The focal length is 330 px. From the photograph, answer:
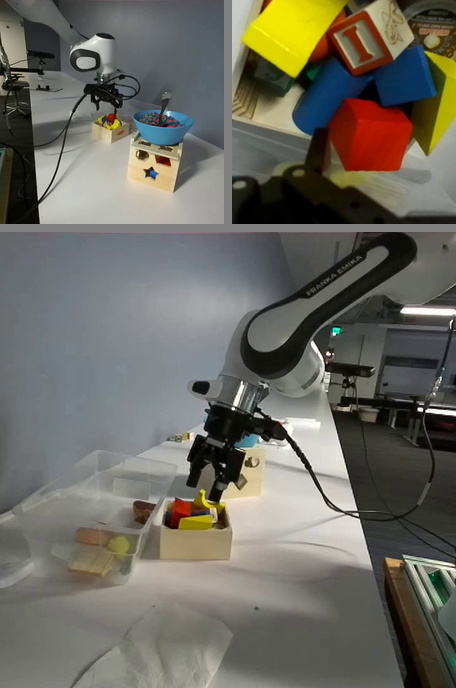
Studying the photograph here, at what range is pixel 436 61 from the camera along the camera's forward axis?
7.38 inches

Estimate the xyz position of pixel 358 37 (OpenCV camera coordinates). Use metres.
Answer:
(0.008, -0.039, 0.171)

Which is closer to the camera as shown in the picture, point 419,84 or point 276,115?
point 419,84

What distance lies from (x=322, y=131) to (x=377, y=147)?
5.7cm

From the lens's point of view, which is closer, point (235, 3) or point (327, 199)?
point (327, 199)

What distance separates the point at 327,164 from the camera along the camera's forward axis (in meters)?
0.14

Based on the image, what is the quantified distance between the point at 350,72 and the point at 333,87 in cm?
1.6

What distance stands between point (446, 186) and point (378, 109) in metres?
0.22

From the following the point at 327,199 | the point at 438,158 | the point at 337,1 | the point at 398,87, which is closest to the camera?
the point at 327,199

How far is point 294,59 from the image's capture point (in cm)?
15.5

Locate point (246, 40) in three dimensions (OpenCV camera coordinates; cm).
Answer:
(-4.3, -3.2, 14.9)

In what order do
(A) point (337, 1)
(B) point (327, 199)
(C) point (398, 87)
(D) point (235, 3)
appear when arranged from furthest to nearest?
(D) point (235, 3) → (C) point (398, 87) → (A) point (337, 1) → (B) point (327, 199)

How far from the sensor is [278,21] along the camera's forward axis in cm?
15.5

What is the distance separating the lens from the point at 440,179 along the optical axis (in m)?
0.37

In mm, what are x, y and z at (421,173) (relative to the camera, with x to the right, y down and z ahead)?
(81, 64, 346)

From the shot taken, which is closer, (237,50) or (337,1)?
(337,1)

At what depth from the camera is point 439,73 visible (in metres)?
0.18

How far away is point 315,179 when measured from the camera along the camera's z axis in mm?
113

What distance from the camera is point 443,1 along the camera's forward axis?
0.18 m

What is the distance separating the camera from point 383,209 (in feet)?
0.30

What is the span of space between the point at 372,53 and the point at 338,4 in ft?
0.10

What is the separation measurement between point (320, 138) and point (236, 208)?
0.172 feet

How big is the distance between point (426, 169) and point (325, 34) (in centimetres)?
22.0
